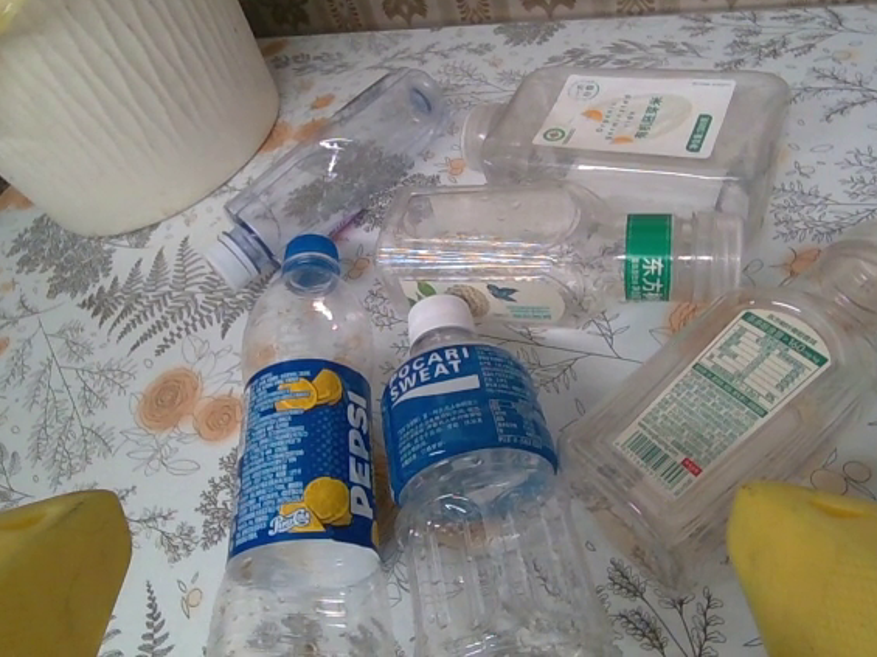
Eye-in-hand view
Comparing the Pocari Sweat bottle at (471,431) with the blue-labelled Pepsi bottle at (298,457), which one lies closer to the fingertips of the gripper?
The Pocari Sweat bottle

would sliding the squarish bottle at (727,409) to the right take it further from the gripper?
Yep

